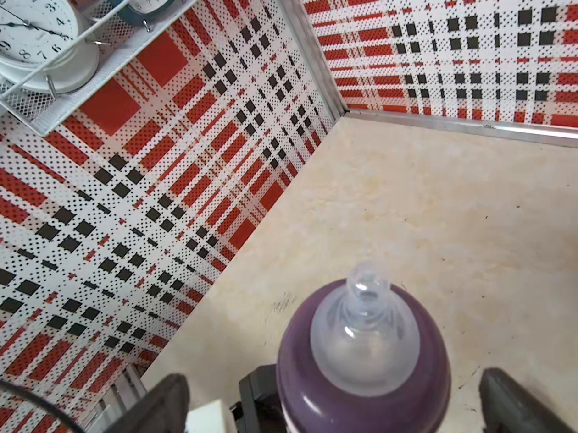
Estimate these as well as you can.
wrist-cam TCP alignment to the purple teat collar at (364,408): right by 1.0 centimeters, then down by 0.3 centimeters
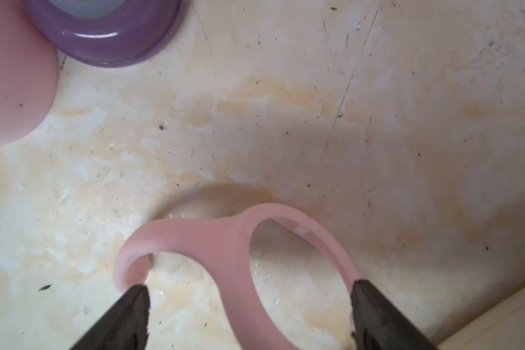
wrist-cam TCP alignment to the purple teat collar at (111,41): left by 5.6 centimeters, then up by 7.9 centimeters
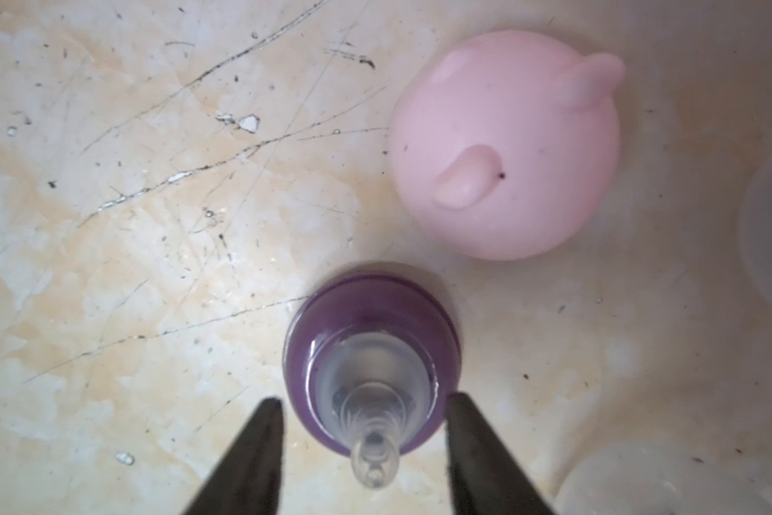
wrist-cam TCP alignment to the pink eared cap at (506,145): right by 3.5 centimeters, then up by 6.0 centimeters
